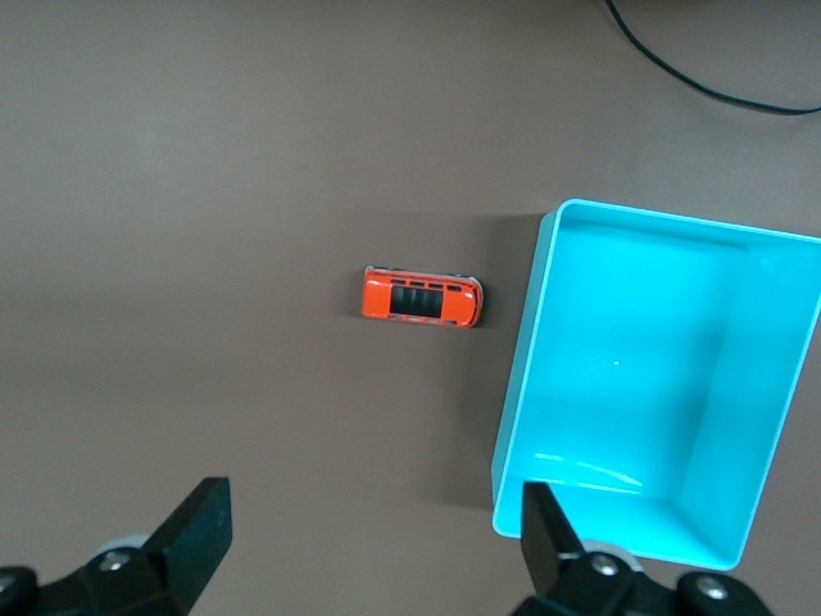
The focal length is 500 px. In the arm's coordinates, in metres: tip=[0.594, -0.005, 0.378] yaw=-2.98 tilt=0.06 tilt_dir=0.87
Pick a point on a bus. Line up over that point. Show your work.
Bus: pixel (421, 297)
Where the gripper would land: (414, 318)
Error right in the picture ≈ 0.007 m
Error up in the picture ≈ 0.022 m
Picture right, in the arm's axes = (cos(yaw), sin(yaw)) = (cos(-2.98), sin(-2.98)) = (-0.987, -0.161)
Picture up, in the arm's axes = (-sin(yaw), cos(yaw)) = (0.161, -0.987)
Move = error right × picture right + error up × picture up = 0.007 × (-0.987, -0.161) + 0.022 × (0.161, -0.987) = (-0.003, -0.023) m
New position = tip + move = (0.594, -0.005) + (-0.003, -0.023) = (0.591, -0.028) m
Length of the move = √((-0.003)² + (-0.023)²) = 0.023 m
Lined up before the move (within 0.02 m)? 0.023 ≥ 0.02, so no
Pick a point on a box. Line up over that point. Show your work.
Box: pixel (520, 385)
Where the gripper would land: (414, 318)
Error right in the picture ≈ 0.097 m
Error up in the picture ≈ -0.054 m
Picture right, in the arm's axes = (cos(yaw), sin(yaw)) = (cos(-2.98), sin(-2.98)) = (-0.987, -0.161)
Picture up, in the arm's axes = (-sin(yaw), cos(yaw)) = (0.161, -0.987)
Move = error right × picture right + error up × picture up = 0.097 × (-0.987, -0.161) + (-0.054) × (0.161, -0.987) = (-0.104, 0.038) m
New position = tip + move = (0.594, -0.005) + (-0.104, 0.038) = (0.490, 0.033) m
Length of the move = √((-0.104)² + 0.038²) = 0.111 m
Lined up before the move (within 0.02 m)? 0.111 ≥ 0.02, so no
